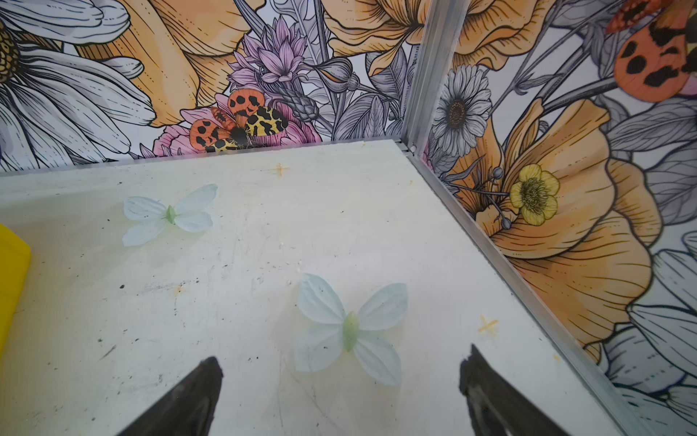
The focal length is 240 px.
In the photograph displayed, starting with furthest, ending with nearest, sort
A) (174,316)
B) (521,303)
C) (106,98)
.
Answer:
(106,98) → (521,303) → (174,316)

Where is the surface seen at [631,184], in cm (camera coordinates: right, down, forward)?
(24.3, -3.6, 20.4)

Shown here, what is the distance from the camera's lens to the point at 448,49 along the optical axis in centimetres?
37.1

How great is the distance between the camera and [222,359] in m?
0.19

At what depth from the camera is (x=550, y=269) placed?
0.917ft

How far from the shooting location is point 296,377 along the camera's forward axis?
18.4 centimetres

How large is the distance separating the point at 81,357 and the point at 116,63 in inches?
12.47

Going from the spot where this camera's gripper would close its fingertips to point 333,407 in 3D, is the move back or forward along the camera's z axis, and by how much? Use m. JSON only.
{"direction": "forward", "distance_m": 0.078}

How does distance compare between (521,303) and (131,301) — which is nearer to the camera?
(131,301)

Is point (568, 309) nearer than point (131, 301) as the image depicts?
No

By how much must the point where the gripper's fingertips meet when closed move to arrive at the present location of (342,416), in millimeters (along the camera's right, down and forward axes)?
(2, 72, 76)

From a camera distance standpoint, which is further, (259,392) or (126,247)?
(126,247)

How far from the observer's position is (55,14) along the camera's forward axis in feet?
0.86

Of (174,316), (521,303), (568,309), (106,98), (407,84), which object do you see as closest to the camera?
(174,316)

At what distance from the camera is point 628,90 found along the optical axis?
19.8cm

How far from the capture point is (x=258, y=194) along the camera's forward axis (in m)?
0.32

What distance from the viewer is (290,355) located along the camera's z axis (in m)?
0.19

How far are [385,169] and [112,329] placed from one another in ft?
1.14

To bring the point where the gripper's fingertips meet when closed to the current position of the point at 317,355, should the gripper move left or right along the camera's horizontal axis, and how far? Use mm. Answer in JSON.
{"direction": "left", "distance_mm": 19}

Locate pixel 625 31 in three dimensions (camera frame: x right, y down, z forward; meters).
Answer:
(0.226, -0.148, 0.195)

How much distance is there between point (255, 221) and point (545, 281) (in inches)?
13.75

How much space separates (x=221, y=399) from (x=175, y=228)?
0.18 meters

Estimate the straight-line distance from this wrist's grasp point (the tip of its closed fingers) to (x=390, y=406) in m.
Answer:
0.11

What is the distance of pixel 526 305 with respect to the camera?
0.23 metres

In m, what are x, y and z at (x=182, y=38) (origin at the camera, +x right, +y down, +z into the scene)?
(-0.199, -0.222, 0.303)

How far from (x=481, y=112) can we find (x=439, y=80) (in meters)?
0.10

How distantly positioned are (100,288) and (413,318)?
0.29 metres
